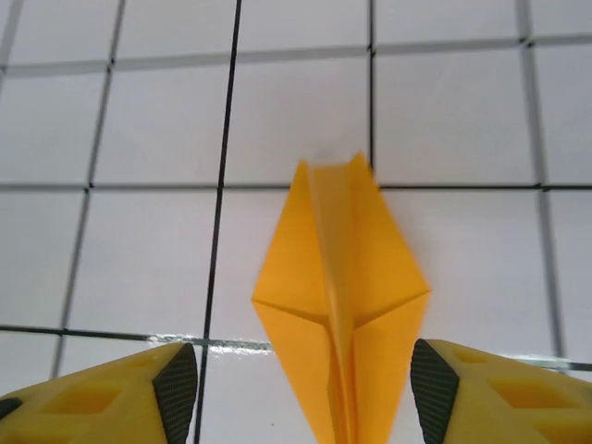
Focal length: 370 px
Seen from the camera, the paper plane located at column 338, row 296 lies at a depth of 7.8 inches.
With the gripper as reference, the paper plane located at column 338, row 296 sits to the right.
